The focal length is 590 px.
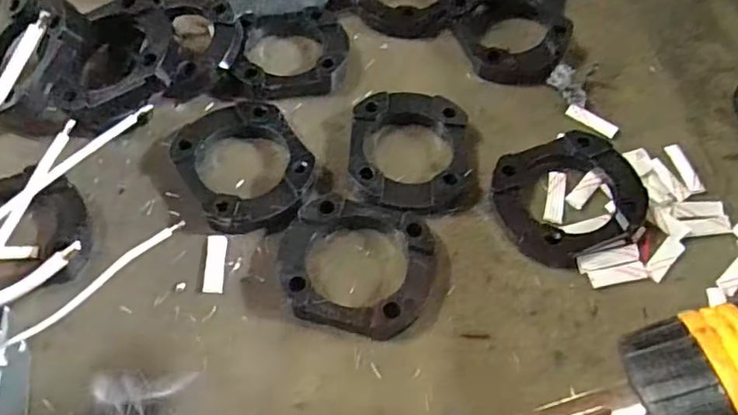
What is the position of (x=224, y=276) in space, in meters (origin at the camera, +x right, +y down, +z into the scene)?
(-0.054, 0.026, 0.222)

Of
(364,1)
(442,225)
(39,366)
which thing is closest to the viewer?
(39,366)

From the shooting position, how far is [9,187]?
233 mm

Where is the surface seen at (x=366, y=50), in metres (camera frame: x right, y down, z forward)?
(-0.001, -0.076, 0.287)

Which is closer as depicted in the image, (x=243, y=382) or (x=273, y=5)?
(x=243, y=382)

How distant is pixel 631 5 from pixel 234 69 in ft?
0.683

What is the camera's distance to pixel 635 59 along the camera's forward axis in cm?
28.7

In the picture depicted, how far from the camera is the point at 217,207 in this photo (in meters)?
0.225

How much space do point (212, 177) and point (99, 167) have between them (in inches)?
1.87

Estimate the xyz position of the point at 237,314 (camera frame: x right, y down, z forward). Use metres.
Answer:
(-0.048, 0.039, 0.215)

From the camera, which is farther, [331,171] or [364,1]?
[364,1]

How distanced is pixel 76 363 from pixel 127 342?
0.017 metres

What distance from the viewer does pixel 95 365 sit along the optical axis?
0.668 ft

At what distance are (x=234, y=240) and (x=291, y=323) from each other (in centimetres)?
4.1

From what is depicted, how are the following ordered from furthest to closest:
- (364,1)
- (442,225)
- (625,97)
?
(364,1), (625,97), (442,225)

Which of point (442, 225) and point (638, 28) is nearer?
point (442, 225)

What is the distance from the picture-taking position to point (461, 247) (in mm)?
234

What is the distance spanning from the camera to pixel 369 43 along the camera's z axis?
0.291 meters

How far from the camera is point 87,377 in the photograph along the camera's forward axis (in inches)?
7.93

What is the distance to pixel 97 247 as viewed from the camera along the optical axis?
0.746ft

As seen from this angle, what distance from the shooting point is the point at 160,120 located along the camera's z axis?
0.847ft

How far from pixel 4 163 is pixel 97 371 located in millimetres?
104

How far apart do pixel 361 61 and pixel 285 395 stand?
0.158 meters
